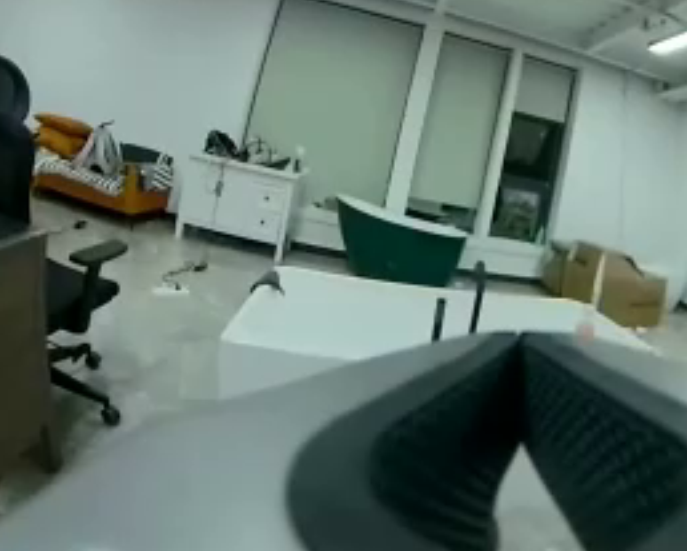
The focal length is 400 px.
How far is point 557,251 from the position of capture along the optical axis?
3449mm

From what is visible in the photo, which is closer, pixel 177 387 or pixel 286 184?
pixel 177 387

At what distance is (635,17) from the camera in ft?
6.873

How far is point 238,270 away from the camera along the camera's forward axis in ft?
10.662

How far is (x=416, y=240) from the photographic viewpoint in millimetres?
3279

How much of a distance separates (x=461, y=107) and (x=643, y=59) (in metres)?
2.046

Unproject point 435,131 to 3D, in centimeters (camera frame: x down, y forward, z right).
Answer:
(-138.0, 369.7, 84.6)

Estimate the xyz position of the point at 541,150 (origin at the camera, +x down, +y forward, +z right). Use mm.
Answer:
(-1242, 3689, 2028)

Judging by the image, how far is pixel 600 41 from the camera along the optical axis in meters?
2.655

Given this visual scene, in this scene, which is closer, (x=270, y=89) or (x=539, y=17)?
(x=539, y=17)

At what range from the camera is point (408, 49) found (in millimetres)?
3482

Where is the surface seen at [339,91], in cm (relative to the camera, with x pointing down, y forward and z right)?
(-171.8, 367.8, -12.0)

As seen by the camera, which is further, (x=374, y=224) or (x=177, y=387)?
(x=374, y=224)

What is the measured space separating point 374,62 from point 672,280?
11.918ft

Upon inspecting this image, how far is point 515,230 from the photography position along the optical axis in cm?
395.5

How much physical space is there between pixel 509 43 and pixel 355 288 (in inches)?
126.43

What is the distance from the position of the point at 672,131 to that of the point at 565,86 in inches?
56.64

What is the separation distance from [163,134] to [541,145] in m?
3.848

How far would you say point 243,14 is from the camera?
3515 millimetres

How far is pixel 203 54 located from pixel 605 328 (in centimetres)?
404.6

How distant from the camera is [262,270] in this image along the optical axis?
334.7 cm
